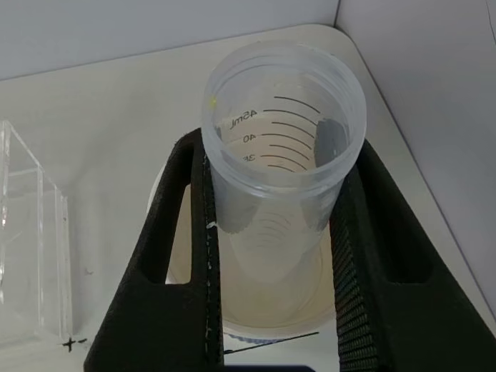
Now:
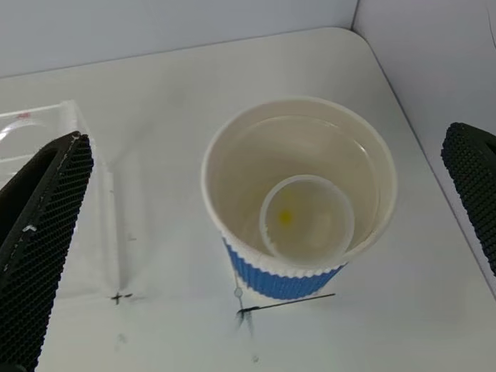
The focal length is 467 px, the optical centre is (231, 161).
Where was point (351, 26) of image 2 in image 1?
[333, 22]
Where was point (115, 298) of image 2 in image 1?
[67, 345]
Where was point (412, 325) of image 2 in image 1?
hidden
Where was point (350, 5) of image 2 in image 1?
[332, 0]
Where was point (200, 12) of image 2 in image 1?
[163, 11]
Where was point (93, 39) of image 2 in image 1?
[44, 45]
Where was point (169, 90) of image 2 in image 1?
[132, 99]
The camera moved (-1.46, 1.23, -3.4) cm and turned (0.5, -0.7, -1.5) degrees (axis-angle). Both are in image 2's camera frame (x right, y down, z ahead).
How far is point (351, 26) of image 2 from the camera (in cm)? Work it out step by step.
Same point in image 1: (333, 22)
Lens distortion: small
Without the rotation = (333, 22) rotated by (-0.5, 0.7, 1.5) degrees = (342, 29)
Parallax in x = 342 - 351 = -9 px, too small to triangulate
Estimated depth ≈ 36.4 cm
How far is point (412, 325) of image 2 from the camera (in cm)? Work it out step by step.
Same point in image 1: hidden, so can't triangulate
Estimated depth ≈ 24.2 cm
